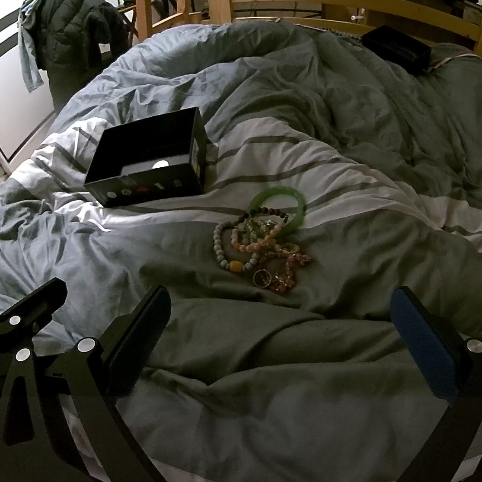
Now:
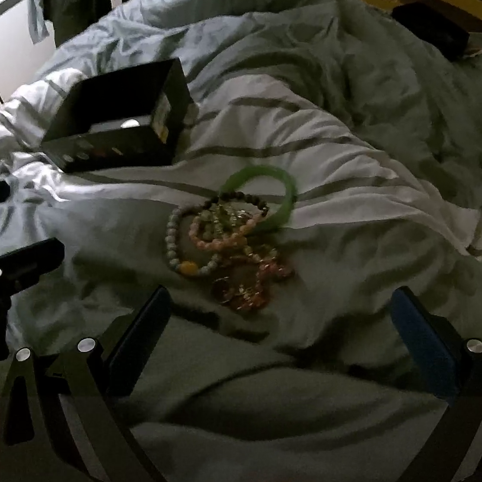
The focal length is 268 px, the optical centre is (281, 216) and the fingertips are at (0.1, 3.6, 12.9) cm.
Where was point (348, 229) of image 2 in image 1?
[346, 222]
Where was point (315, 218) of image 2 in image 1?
[322, 218]
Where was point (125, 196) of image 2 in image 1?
[171, 221]
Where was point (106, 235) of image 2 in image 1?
[166, 250]
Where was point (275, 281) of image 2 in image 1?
[300, 267]
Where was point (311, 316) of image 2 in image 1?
[330, 285]
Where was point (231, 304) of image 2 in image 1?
[270, 287]
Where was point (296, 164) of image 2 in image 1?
[302, 183]
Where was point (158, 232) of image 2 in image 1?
[207, 243]
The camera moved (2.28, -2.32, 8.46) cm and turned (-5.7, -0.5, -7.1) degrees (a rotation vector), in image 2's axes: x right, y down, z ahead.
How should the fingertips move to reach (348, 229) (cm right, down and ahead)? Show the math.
Match in image 1: (346, 222)
Lens distortion: small
Corrected for the turn = (346, 222) rotated by (5.7, 0.5, 7.1) degrees = (349, 204)
Disparity in y = 204 − 229 = -25 px
Pixels from centre = 204 − 216 = -12 px
Depth = (focal length × move down − pixels from centre × move ahead) / disparity = (268 × (-2.32) − (-12) × 8.46) / (-25) = (-621.76 − (-101.52)) / (-25) = -520.24 / (-25) = 20.8 cm
Right of the camera = (x − centre x) × depth / focal length = (348 − 281) × 20.8 / 268 = 5.2 cm
Down from the camera = (y − centre y) × depth / focal length = (229 − 216) × 20.8 / 268 = 1.0 cm
From the fingertips = (right, down, depth) − fingertips = (5.2, 1.0, 20.8) − (0.1, 3.6, 12.9) = (5.1, -2.6, 7.9) cm
Between the fingers? no
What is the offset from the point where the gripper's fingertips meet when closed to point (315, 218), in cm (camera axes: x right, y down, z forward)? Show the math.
Match in image 1: (322, 218)
Lens distortion: small
Corrected for the turn = (322, 218) rotated by (5.7, 0.5, 7.1) degrees = (326, 197)
Disparity in y = 197 − 218 = -21 px
Pixels from centre = 197 − 216 = -19 px
Depth = (focal length × move down − pixels from centre × move ahead) / disparity = (268 × (-2.32) − (-19) × 8.46) / (-21) = (-621.76 − (-160.74)) / (-21) = -461.02 / (-21) = 22.0 cm
Right of the camera = (x − centre x) × depth / focal length = (315 − 281) × 22.0 / 268 = 2.8 cm
Down from the camera = (y − centre y) × depth / focal length = (218 − 216) × 22.0 / 268 = 0.2 cm
From the fingertips = (right, down, depth) − fingertips = (2.8, 0.2, 22.0) − (0.1, 3.6, 12.9) = (2.7, -3.4, 9.1) cm
Between the fingers? no
